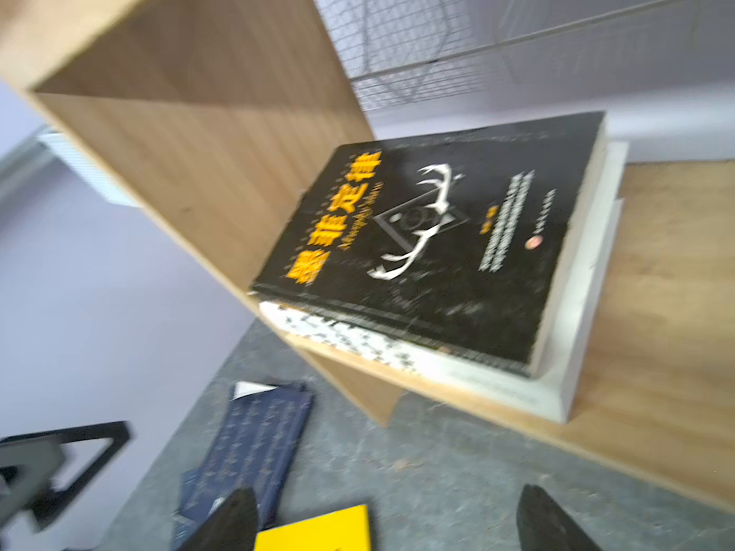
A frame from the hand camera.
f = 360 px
> The black book is the target. How far do I shift sideways and vertically to align?
0.031 meters to the right, 0.024 meters up
> How far ahead along the tool axis is the black book from the TCP?
0.142 meters
